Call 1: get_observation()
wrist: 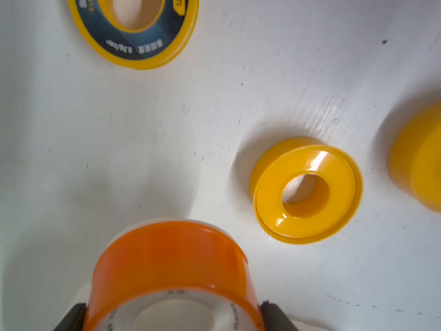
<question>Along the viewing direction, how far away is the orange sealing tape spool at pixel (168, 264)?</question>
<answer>About 7.0 cm.</answer>
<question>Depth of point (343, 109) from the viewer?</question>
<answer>Around 14.1 cm.</answer>
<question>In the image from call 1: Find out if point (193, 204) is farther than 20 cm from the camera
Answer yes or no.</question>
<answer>no</answer>
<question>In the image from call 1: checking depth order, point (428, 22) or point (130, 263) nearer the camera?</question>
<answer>That's point (130, 263).</answer>
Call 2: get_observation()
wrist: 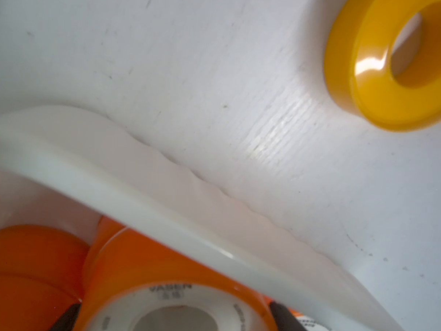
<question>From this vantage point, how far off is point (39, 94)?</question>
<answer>About 9.0 cm from the camera.</answer>
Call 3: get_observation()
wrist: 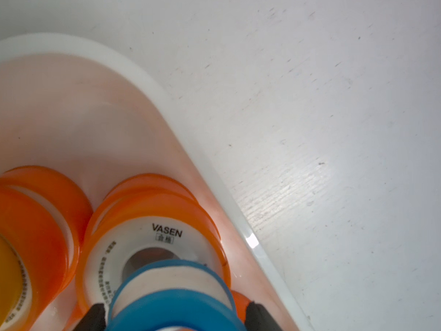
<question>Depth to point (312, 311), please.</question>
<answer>About 19.3 cm.</answer>
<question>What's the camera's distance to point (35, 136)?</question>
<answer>About 13.0 cm.</answer>
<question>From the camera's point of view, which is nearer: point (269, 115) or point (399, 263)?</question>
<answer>That would be point (269, 115).</answer>
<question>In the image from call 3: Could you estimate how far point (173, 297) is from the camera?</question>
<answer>6.7 cm from the camera.</answer>
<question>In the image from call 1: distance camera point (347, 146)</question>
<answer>14.8 cm.</answer>
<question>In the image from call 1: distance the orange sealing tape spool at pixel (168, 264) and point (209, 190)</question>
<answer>Around 8.1 cm.</answer>
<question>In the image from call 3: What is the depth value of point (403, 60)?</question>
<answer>Around 16.9 cm.</answer>
